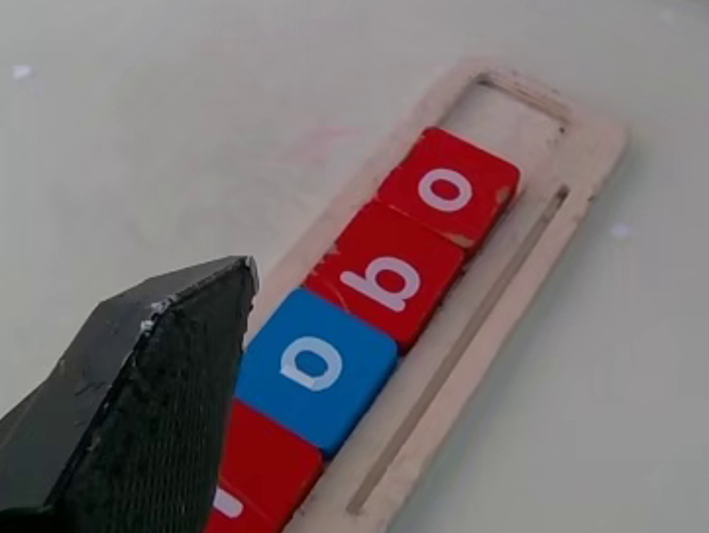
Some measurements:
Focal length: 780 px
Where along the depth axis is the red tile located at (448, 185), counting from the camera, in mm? Around 213 mm.
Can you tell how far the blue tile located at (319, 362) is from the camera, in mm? Around 183 mm.
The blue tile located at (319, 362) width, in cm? Around 3.2 cm.
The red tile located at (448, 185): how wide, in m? Around 0.030 m.
